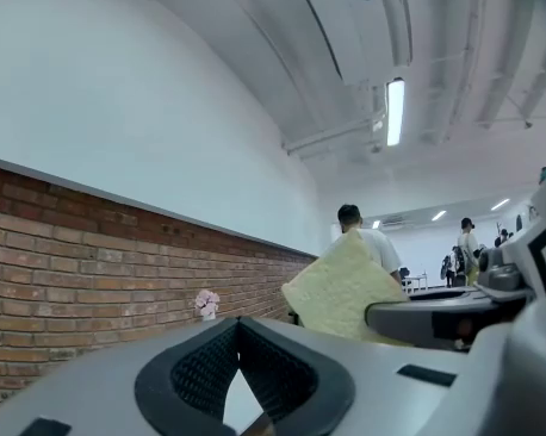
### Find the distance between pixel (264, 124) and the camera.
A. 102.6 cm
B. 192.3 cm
B.

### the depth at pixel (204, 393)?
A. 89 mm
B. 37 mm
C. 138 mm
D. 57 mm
D.

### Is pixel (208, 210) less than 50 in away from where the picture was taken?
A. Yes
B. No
A.

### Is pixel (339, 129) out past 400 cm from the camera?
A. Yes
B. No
B.

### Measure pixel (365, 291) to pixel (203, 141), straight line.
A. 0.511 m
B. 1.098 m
B.

